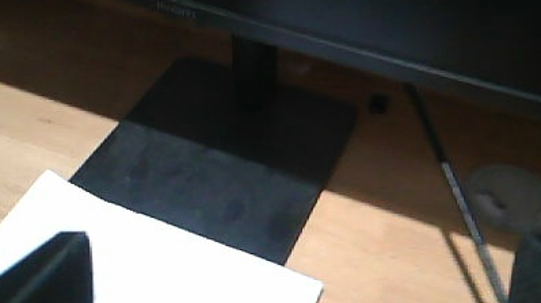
How much farther forward along the gripper's axis is the small round disc at (513,196) than the fingertips?

344 mm.

Say whether the arm needs to shift left or right to align with the small round disc at (513,196).

Right.

